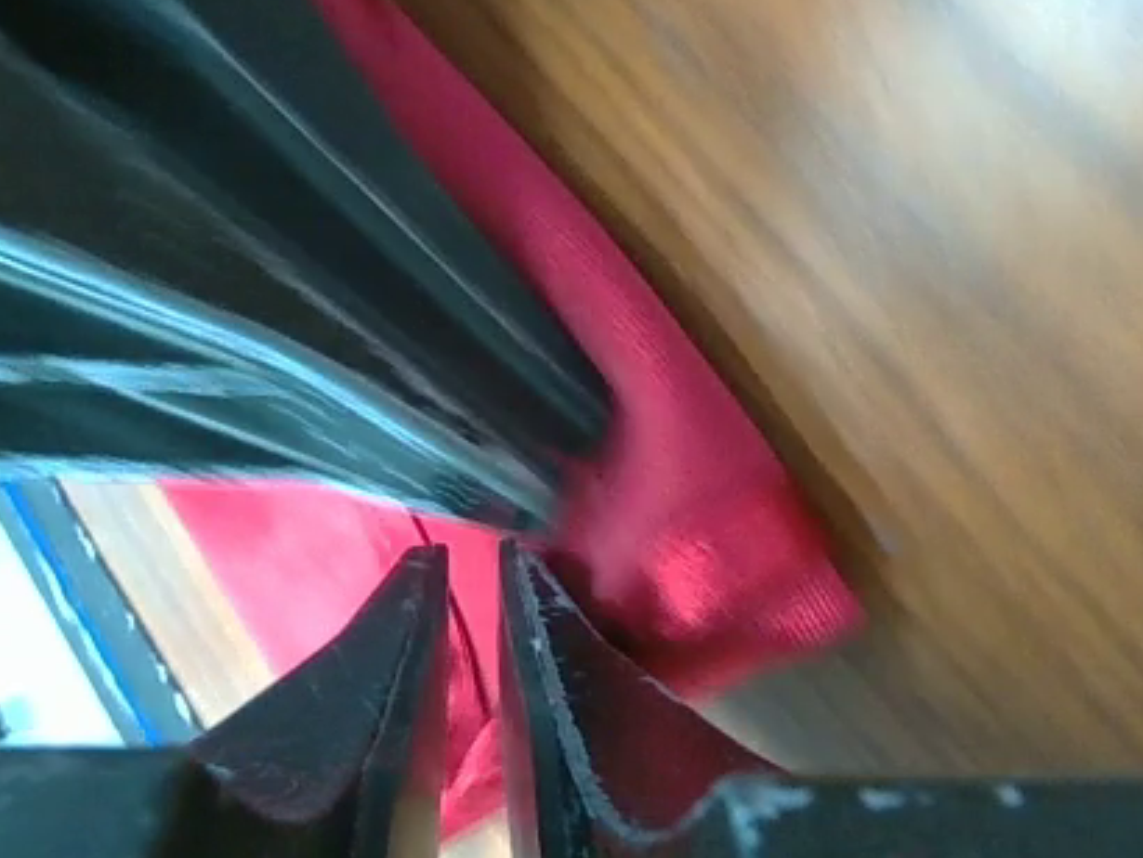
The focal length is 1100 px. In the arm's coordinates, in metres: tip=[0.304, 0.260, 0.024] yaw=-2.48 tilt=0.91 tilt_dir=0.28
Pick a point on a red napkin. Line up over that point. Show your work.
Red napkin: at (689, 544)
Where the gripper would land: (544, 526)
Offset right in the image ≈ 0.034 m
Offset up in the image ≈ 0.024 m
Image right, in the arm's axes = (cos(yaw), sin(yaw)) = (cos(-2.48), sin(-2.48)) = (-0.789, -0.614)
Image up, in the arm's axes = (-sin(yaw), cos(yaw)) = (0.614, -0.789)
Move = offset right × image right + offset up × image up = 0.034 × (-0.789, -0.614) + 0.024 × (0.614, -0.789) = (-0.012, -0.040) m
Target = tip + move = (0.304, 0.260) + (-0.012, -0.040) = (0.292, 0.220) m
Length of the move = √((-0.012)² + (-0.040)²) = 0.042 m
Lined up already (within 0.02 m)? 0.042 ≥ 0.02, so no
